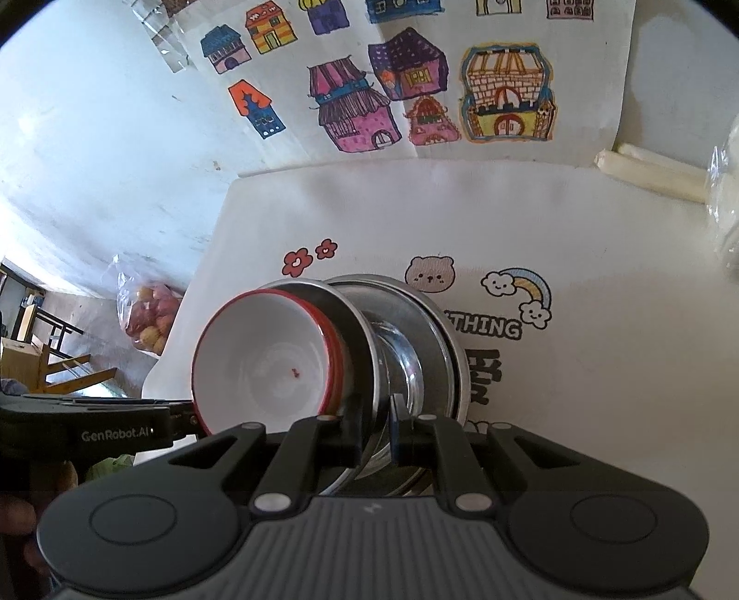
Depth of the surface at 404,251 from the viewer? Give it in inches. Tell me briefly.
The camera sees the surface at 404,251 at a depth of 10.9 in.
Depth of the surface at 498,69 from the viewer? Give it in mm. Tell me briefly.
The estimated depth of the surface at 498,69 from the camera is 202 mm.
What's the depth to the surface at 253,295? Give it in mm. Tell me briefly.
The surface at 253,295 has a depth from the camera of 158 mm.
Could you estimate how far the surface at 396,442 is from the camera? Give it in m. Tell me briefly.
Measured from the camera, the surface at 396,442 is 0.094 m away.
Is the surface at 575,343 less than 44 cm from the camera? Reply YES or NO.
YES
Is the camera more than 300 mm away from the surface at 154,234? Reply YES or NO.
YES
